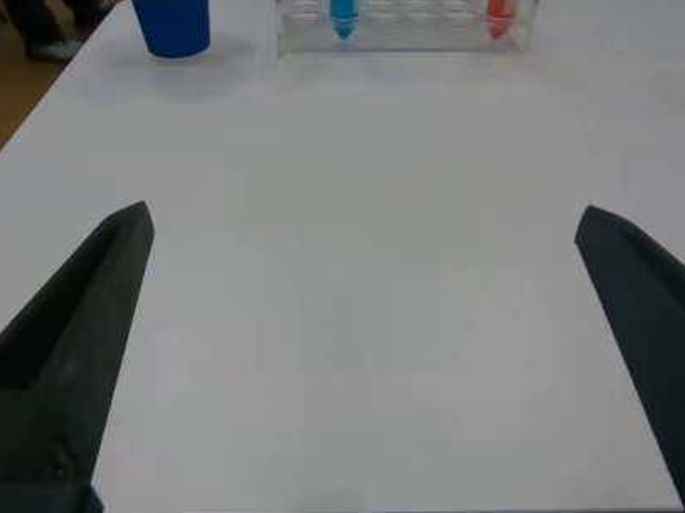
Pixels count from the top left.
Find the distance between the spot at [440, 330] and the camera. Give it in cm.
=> I'd say 28.2 cm.
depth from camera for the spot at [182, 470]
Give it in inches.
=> 8.9 in, roughly.
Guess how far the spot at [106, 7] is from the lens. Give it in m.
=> Looks like 2.310 m.
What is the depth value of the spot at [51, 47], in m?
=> I'd estimate 2.037 m.
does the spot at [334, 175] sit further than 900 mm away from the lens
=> No
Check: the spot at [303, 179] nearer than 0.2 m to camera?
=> No
